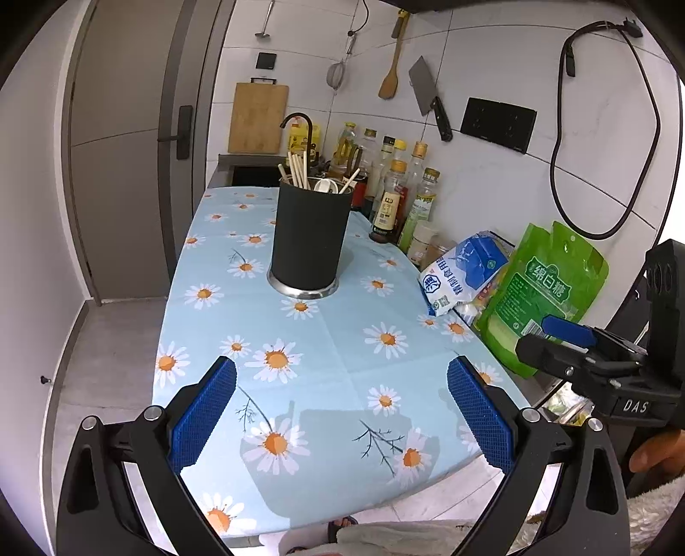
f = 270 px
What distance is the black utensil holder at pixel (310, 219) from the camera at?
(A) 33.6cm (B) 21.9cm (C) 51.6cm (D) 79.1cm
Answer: (A)
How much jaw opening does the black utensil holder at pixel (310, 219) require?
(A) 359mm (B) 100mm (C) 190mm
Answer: (B)
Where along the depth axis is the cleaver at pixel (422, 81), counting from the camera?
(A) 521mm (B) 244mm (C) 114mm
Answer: (A)
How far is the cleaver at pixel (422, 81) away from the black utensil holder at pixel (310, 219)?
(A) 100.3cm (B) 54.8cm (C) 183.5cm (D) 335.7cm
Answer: (B)
